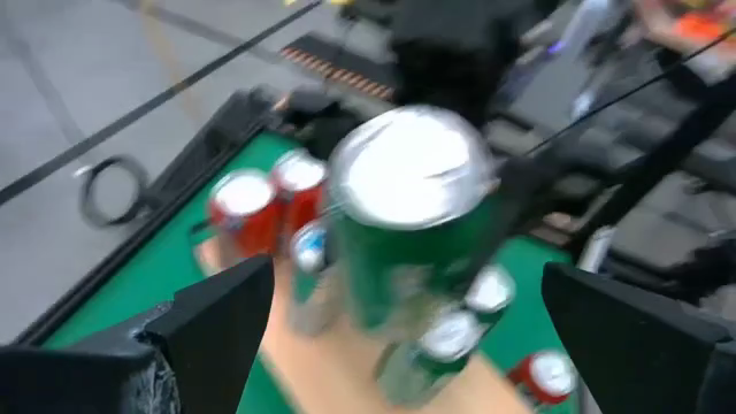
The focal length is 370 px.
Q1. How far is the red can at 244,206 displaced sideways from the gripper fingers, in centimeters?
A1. left by 13.0

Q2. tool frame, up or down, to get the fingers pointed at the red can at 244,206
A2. down

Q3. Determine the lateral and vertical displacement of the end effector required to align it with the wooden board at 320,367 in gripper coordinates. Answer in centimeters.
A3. left by 6.3, down by 22.8

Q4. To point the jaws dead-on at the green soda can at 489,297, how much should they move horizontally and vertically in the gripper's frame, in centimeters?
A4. right by 9.6, down by 13.3

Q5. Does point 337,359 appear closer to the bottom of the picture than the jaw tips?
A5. yes

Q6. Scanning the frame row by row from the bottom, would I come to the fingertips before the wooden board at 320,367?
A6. no

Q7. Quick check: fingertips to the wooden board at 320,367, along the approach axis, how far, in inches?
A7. 8.2

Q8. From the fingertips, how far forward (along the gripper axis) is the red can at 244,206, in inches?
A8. 9.1

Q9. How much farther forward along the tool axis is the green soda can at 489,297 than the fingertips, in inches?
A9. 7.6

